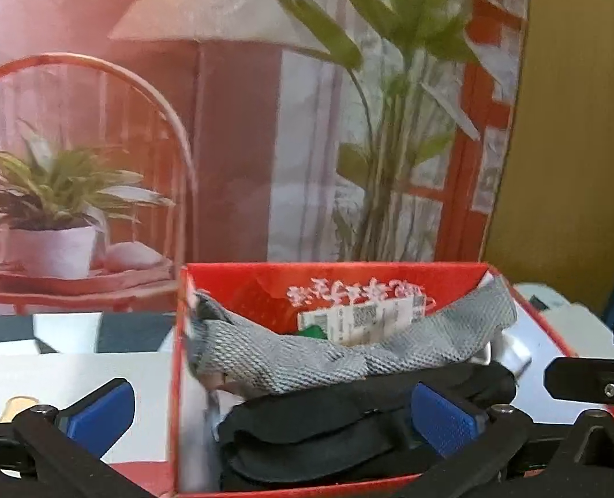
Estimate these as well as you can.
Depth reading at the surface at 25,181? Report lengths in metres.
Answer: Roughly 0.494 metres
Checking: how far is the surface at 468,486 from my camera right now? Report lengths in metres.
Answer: Roughly 0.064 metres
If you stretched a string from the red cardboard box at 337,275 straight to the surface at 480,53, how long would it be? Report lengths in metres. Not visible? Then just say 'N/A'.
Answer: Roughly 0.443 metres
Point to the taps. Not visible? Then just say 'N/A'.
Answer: N/A
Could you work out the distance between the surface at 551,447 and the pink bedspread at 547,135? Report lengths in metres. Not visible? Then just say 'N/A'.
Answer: N/A
